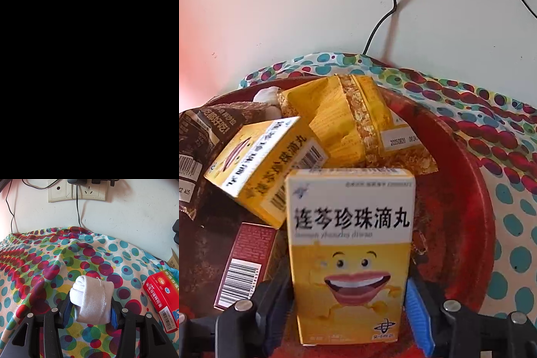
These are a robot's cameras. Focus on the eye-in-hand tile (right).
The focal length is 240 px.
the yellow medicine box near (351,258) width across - 4.9 cm
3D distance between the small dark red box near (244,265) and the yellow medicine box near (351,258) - 7.8 cm
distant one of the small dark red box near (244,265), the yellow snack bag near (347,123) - the yellow snack bag
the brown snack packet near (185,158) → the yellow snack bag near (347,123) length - 12.5 cm
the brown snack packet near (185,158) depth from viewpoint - 14.7 cm
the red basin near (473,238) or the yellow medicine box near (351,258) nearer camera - the yellow medicine box
